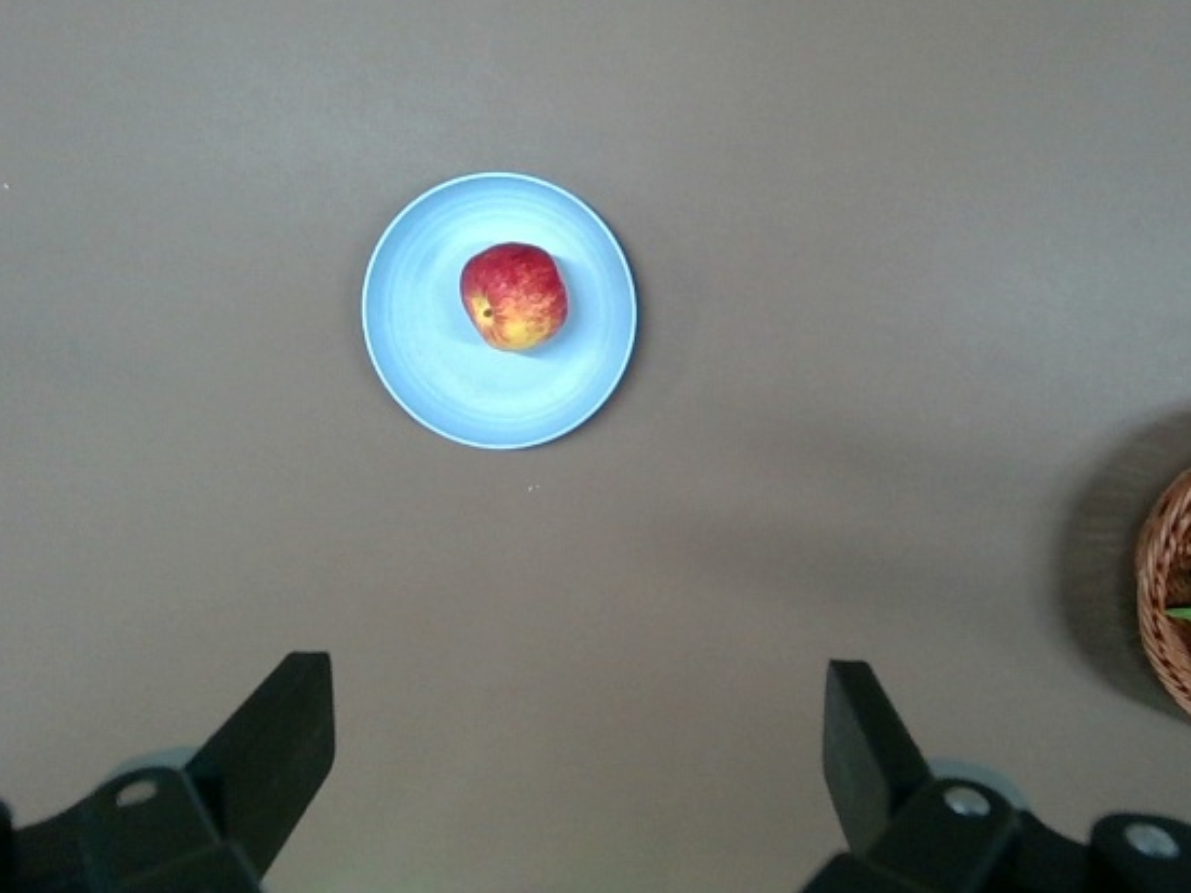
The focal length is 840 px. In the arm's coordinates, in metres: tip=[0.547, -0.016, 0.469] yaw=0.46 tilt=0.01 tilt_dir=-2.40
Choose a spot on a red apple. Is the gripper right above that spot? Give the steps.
Red apple: at (514, 294)
Going straight down, the gripper lands at: (627, 418)
Gap right in the picture ≈ -0.071 m
Gap up in the picture ≈ 0.092 m
Picture right, in the arm's axes = (cos(yaw), sin(yaw)) = (cos(0.46), sin(0.46)) = (0.896, 0.444)
Picture up, in the arm's axes = (-sin(yaw), cos(yaw)) = (-0.444, 0.896)
Move = gap right · picture right + gap up · picture up = -0.071 · (0.896, 0.444) + 0.092 · (-0.444, 0.896) = (-0.104, 0.051) m
Goal = tip + move = (0.547, -0.016) + (-0.104, 0.051) = (0.443, 0.035) m
Distance to move = √((-0.104)² + 0.051²) = 0.116 m
Lined up (within 0.02 m)? 0.116 ≥ 0.02, so no
